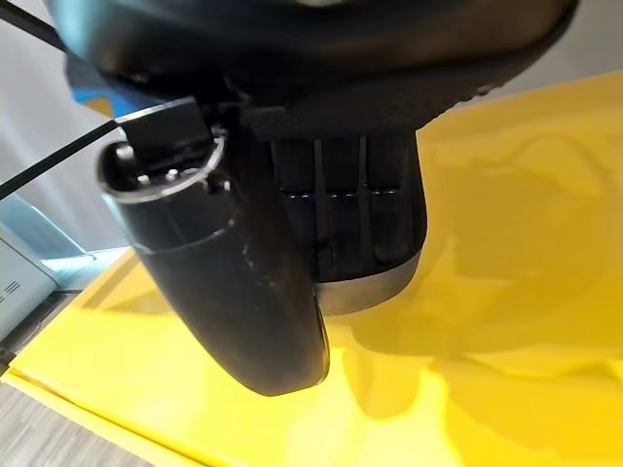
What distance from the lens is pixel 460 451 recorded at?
136 mm

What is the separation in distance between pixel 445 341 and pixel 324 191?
0.14 metres

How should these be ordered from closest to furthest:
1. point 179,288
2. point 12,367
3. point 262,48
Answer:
point 262,48, point 179,288, point 12,367

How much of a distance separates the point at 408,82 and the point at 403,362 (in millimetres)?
167

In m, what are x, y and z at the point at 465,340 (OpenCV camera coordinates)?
(0.092, 0.058, 0.174)

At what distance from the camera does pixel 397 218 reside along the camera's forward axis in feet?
0.30

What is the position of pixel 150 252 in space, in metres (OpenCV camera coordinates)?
(-0.033, 0.002, 0.061)

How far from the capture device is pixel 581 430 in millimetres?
125

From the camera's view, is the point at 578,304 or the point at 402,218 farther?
the point at 578,304

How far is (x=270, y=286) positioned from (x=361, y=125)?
45mm

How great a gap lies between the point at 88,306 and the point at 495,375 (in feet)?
1.55

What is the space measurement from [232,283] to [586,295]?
204 millimetres

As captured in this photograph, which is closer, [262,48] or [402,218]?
[262,48]

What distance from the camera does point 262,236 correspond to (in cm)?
7.2

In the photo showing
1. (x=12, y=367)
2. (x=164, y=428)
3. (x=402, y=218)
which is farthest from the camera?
(x=12, y=367)

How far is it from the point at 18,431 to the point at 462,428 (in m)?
1.66

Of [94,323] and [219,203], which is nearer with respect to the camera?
[219,203]

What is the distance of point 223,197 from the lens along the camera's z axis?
61 millimetres

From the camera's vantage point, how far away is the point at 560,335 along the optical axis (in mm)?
157

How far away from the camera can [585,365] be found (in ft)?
0.47

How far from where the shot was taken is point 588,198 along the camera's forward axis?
0.21 meters

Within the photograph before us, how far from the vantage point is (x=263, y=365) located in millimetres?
88

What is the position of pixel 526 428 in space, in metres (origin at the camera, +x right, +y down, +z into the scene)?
(0.099, 0.086, 0.133)
